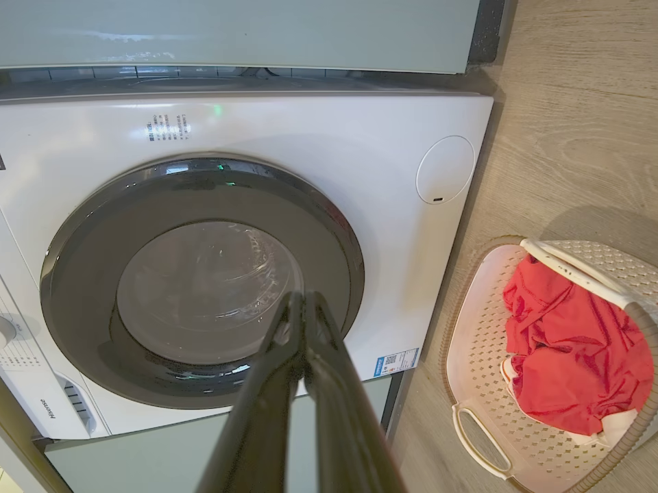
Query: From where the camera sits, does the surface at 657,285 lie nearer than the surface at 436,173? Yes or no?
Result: yes
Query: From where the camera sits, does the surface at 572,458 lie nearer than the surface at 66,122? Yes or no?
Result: no
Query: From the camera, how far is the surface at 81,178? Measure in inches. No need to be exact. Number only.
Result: 16
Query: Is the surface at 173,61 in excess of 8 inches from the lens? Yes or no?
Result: yes
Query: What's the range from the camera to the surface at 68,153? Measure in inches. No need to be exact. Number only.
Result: 15
